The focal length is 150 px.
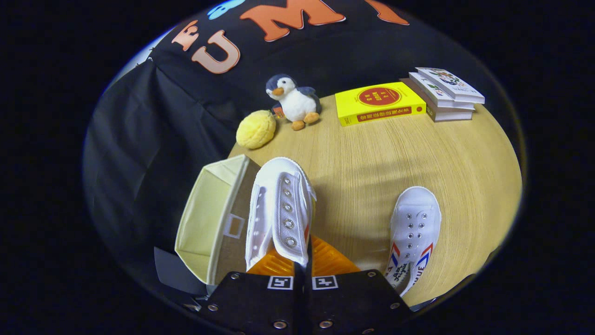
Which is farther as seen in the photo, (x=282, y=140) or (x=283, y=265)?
(x=282, y=140)

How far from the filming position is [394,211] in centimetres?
19.2

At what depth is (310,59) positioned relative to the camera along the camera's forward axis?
45.2cm

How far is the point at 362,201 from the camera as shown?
0.877 ft

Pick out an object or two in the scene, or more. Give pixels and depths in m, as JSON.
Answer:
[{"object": "wooden table", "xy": [372, 153], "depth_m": 0.313}, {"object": "yellow sponge ball", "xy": [255, 130], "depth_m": 0.483}, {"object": "yellow book", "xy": [379, 103], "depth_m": 0.338}, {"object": "white canvas shoe", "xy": [280, 209], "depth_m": 0.120}, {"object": "open storage box", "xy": [209, 218], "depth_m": 0.317}, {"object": "plush penguin", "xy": [294, 101], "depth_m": 0.434}]

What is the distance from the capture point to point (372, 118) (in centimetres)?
35.8

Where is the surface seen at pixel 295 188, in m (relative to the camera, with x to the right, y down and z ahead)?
(-0.006, 0.016, 0.141)

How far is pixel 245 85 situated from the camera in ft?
2.130

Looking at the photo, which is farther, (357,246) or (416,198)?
(357,246)

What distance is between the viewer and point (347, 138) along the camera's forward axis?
37.2 centimetres

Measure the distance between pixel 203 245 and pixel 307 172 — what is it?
1.127 feet

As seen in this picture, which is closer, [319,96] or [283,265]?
[283,265]

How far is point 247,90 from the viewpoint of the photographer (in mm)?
676

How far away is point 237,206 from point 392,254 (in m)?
0.227

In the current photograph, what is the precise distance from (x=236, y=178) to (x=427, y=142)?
1.286ft

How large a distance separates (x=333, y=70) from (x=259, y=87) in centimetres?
39.6

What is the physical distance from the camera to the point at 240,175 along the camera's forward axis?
0.717ft

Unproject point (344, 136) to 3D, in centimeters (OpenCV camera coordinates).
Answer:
(11.1, -11.4, 38.3)
